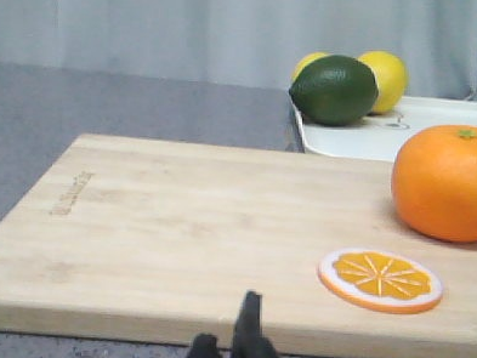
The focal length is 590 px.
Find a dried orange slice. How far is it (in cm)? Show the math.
Position in the image: (375, 279)
Endpoints: (320, 265), (441, 296)
Span in the image = sqrt((441 - 320)^2 + (296 - 265)^2) = 125 px
Actual span: about 5.7 cm
Distance from the camera = focal length * actual span / span in the image = 590 * 5.7 / 125 = 26.9 cm
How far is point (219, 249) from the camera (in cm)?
30.8
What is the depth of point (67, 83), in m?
0.701
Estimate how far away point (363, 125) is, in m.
0.627
